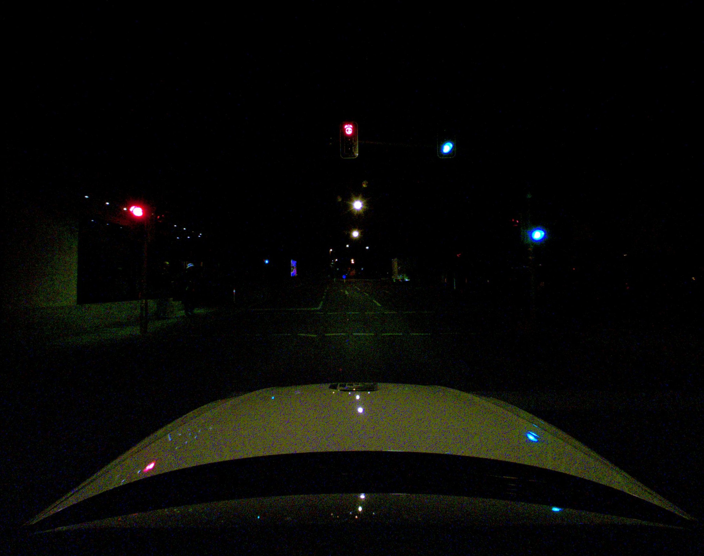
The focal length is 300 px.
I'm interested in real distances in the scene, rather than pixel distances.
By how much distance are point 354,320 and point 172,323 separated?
18.0 ft

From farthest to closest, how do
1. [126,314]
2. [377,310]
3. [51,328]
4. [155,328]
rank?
[377,310] > [126,314] > [155,328] > [51,328]

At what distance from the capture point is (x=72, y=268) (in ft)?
23.5

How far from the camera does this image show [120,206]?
7.36 meters

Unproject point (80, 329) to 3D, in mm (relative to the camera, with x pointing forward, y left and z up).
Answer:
(7355, 6686, -1242)

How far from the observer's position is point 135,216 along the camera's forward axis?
8365 millimetres

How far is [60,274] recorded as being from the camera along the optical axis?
22.6 ft

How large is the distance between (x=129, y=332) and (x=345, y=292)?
15.5 meters

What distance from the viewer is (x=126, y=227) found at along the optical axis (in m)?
8.81

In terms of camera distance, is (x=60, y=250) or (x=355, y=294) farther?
(x=355, y=294)

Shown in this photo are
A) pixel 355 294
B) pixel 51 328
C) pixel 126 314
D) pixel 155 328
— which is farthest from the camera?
pixel 355 294

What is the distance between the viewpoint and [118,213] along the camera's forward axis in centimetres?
820

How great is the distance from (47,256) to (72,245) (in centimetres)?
65

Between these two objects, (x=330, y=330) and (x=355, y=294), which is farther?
(x=355, y=294)

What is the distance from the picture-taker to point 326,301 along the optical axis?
625 inches

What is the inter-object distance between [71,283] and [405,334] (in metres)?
8.13

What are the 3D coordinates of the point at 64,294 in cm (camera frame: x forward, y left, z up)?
(697, 674, -38)

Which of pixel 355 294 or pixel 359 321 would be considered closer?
pixel 359 321

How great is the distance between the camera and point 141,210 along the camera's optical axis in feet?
24.0

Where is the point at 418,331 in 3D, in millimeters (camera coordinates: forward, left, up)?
(7642, -1704, -1350)

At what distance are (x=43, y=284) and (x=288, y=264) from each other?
192 ft

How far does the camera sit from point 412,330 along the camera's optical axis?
7753 millimetres

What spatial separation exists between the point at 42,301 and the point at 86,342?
4.28ft
